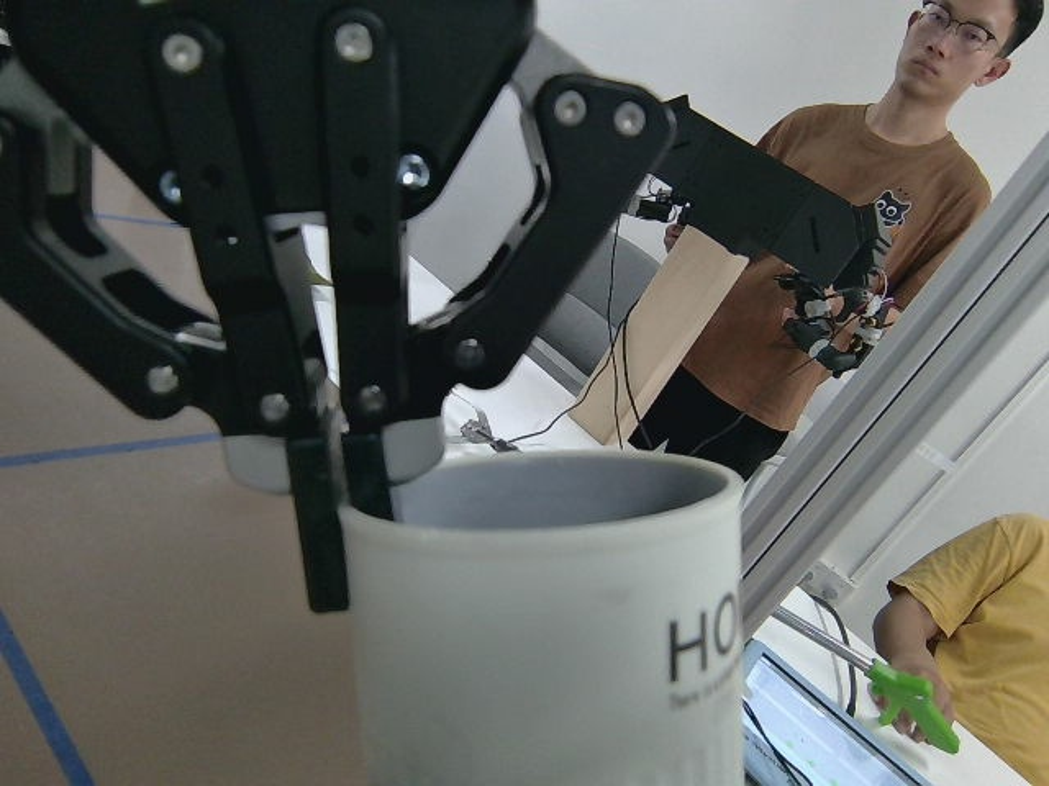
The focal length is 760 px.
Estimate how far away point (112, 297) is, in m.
0.157
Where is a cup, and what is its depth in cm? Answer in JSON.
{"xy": [544, 601], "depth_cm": 14.1}
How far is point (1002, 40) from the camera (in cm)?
143.9
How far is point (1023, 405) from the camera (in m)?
2.106
